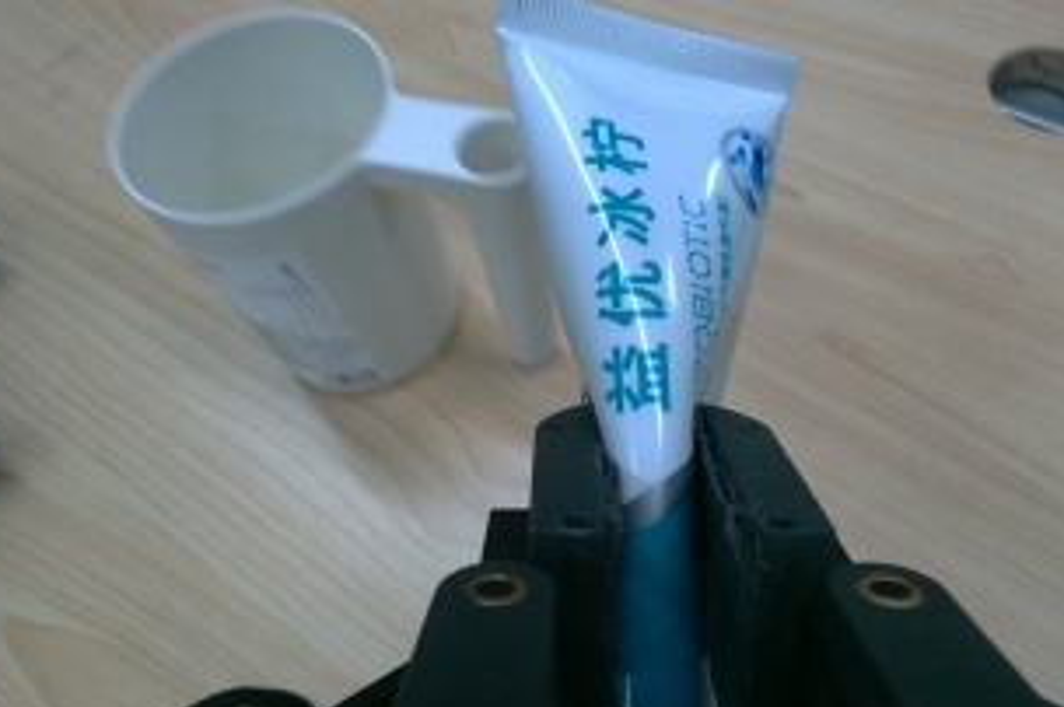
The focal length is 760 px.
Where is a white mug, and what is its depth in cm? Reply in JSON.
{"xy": [285, 166], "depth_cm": 24.7}
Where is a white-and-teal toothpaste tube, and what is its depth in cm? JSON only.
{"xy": [624, 134], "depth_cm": 9.3}
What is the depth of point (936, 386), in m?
0.255
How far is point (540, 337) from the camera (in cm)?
25.1
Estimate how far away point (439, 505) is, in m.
0.248
